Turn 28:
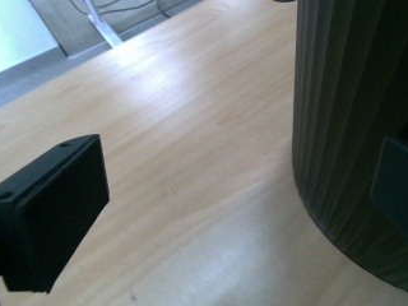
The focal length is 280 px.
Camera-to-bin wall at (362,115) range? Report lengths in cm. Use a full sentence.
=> Along the camera's viewing axis, the bin wall at (362,115) is 9.2 centimetres out.
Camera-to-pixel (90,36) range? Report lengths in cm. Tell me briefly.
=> The scene depth at pixel (90,36) is 166.8 centimetres.
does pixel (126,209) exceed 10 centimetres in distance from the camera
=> Yes.
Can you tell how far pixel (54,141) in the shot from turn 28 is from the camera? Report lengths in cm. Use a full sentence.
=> Looking through the camera, pixel (54,141) in the shot from turn 28 is about 30.1 centimetres away.
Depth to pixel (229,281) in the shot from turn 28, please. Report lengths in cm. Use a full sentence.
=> The camera is separated from pixel (229,281) in the shot from turn 28 by 18.9 centimetres.
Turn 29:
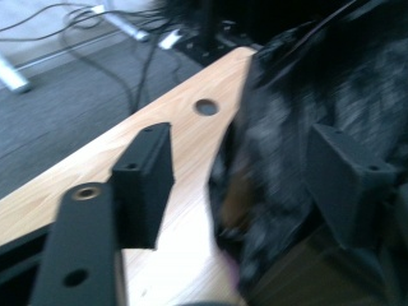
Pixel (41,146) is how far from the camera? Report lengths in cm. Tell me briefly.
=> Pixel (41,146) appears at a camera distance of 124.7 centimetres.
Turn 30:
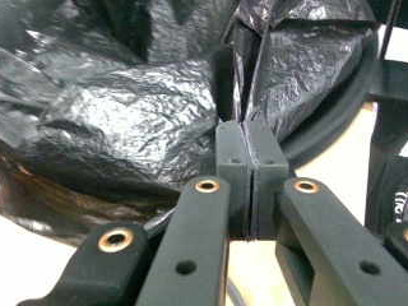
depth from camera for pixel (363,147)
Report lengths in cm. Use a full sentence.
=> From the look of it, pixel (363,147) is 42.4 centimetres from the camera.
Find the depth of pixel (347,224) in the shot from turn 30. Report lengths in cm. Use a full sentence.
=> Pixel (347,224) in the shot from turn 30 is at a depth of 6.3 centimetres.
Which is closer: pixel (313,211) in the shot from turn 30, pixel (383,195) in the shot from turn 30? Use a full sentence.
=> Of pixel (383,195) in the shot from turn 30 and pixel (313,211) in the shot from turn 30, the one nearer the lens is pixel (313,211) in the shot from turn 30.
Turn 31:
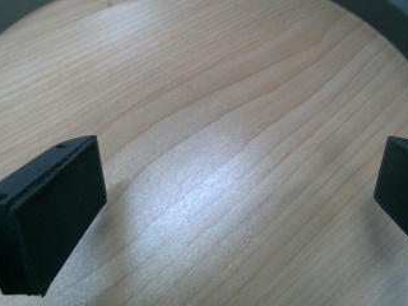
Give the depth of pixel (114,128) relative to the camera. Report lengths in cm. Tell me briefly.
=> Pixel (114,128) is at a depth of 12.0 centimetres.
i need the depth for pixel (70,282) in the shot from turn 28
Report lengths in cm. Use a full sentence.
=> The camera's distance to pixel (70,282) in the shot from turn 28 comes out to 21.0 centimetres.
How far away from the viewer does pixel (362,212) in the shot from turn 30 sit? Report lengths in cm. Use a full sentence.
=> The range from the camera to pixel (362,212) in the shot from turn 30 is 37.3 centimetres.
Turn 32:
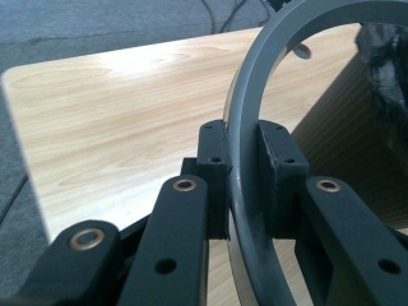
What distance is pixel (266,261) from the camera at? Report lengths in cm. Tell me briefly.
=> The distance from the camera to pixel (266,261) is 8.2 centimetres.
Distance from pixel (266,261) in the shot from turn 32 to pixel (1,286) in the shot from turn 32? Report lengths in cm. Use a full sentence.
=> A string stretched from pixel (1,286) in the shot from turn 32 to pixel (266,261) in the shot from turn 32 would measure 100.8 centimetres.
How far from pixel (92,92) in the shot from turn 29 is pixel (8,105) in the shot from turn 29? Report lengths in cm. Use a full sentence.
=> The distance of pixel (8,105) in the shot from turn 29 from pixel (92,92) in the shot from turn 29 is about 37.6 centimetres.
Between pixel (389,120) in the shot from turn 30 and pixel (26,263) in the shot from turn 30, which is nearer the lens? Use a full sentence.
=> Out of pixel (26,263) in the shot from turn 30 and pixel (389,120) in the shot from turn 30, closest to the camera is pixel (26,263) in the shot from turn 30.
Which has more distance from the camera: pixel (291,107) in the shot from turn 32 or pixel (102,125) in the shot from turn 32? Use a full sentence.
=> Of pixel (102,125) in the shot from turn 32 and pixel (291,107) in the shot from turn 32, the one farther from the camera is pixel (291,107) in the shot from turn 32.
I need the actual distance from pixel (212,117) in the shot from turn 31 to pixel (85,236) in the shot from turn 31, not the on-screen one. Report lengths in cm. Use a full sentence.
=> The distance from pixel (212,117) in the shot from turn 31 to pixel (85,236) in the shot from turn 31 is 6.8 centimetres.
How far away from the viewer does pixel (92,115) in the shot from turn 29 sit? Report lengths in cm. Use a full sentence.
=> Along the camera's viewing axis, pixel (92,115) in the shot from turn 29 is 138.7 centimetres out.
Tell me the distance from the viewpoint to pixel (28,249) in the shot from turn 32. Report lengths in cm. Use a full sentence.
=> From the look of it, pixel (28,249) in the shot from turn 32 is 87.5 centimetres from the camera.
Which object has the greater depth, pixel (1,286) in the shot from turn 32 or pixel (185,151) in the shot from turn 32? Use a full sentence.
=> Of pixel (1,286) in the shot from turn 32 and pixel (185,151) in the shot from turn 32, the more distant from the viewpoint is pixel (1,286) in the shot from turn 32.
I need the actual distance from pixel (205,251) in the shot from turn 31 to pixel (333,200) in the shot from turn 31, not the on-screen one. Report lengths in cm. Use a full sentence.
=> In the real scene, pixel (205,251) in the shot from turn 31 and pixel (333,200) in the shot from turn 31 are separated by 5.4 centimetres, point to point.
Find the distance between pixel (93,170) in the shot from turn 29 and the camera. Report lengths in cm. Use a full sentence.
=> Looking through the camera, pixel (93,170) in the shot from turn 29 is about 44.8 centimetres away.
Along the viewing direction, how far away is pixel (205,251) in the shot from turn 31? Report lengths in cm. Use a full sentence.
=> From where the picture was taken, pixel (205,251) in the shot from turn 31 is about 9.8 centimetres away.
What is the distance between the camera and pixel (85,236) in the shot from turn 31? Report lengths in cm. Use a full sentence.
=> Measured from the camera, pixel (85,236) in the shot from turn 31 is 10.1 centimetres away.
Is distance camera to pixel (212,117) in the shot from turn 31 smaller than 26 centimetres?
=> Yes.
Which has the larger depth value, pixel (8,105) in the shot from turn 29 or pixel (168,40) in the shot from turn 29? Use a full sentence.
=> Between pixel (8,105) in the shot from turn 29 and pixel (168,40) in the shot from turn 29, the greater distance from the camera belongs to pixel (168,40) in the shot from turn 29.
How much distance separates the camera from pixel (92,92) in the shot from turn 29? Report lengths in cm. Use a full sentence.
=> Pixel (92,92) in the shot from turn 29 has a depth from the camera of 148.6 centimetres.
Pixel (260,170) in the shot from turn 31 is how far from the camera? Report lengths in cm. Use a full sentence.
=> Along the camera's viewing axis, pixel (260,170) in the shot from turn 31 is 11.2 centimetres out.
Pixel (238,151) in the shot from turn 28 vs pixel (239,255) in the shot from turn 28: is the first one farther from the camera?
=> Yes.
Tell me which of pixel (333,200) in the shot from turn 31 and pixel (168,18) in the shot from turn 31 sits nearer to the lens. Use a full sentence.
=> From the camera's viewpoint, the closer of pixel (333,200) in the shot from turn 31 and pixel (168,18) in the shot from turn 31 is pixel (333,200) in the shot from turn 31.
